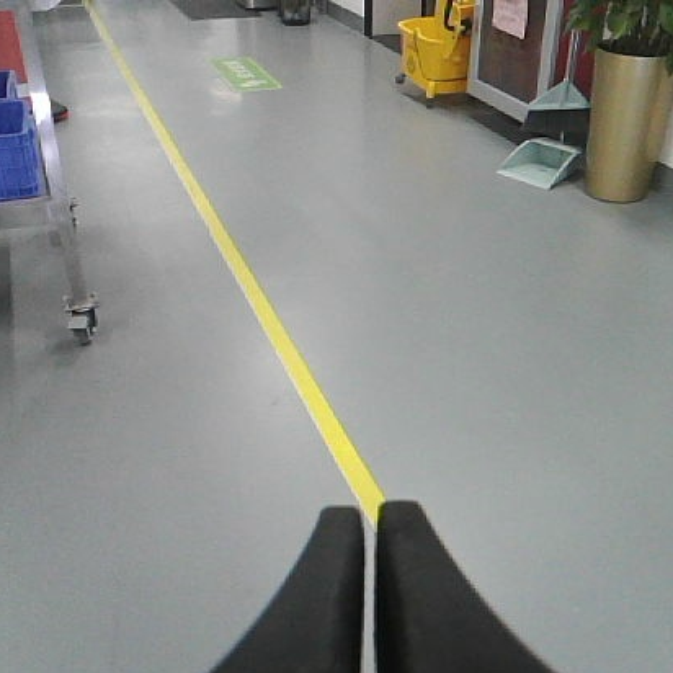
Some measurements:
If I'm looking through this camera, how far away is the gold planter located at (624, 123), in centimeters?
about 285 cm
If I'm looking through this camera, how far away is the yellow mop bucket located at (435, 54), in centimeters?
about 392 cm
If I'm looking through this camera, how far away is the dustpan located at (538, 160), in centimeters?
about 325 cm
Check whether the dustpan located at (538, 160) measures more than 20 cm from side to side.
yes
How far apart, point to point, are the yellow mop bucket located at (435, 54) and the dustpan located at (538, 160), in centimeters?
about 101 cm
